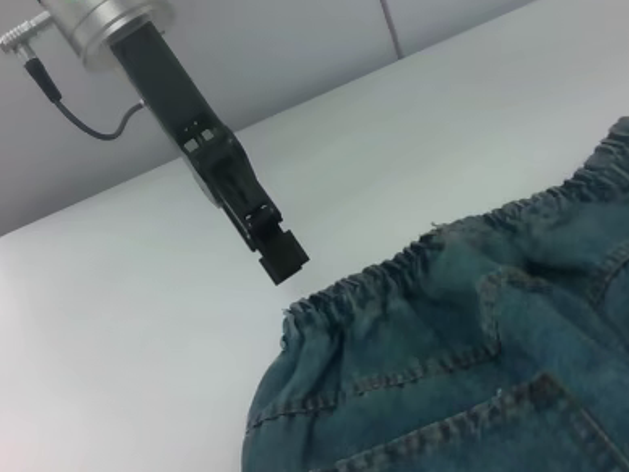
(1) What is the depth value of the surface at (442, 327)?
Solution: Estimated at 48.1 centimetres.
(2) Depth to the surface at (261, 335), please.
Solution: Roughly 55.6 centimetres from the viewpoint.
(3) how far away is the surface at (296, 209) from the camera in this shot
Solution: About 68.3 centimetres from the camera.
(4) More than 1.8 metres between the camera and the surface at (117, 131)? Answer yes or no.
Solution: no
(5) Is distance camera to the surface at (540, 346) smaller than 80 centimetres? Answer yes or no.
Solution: yes
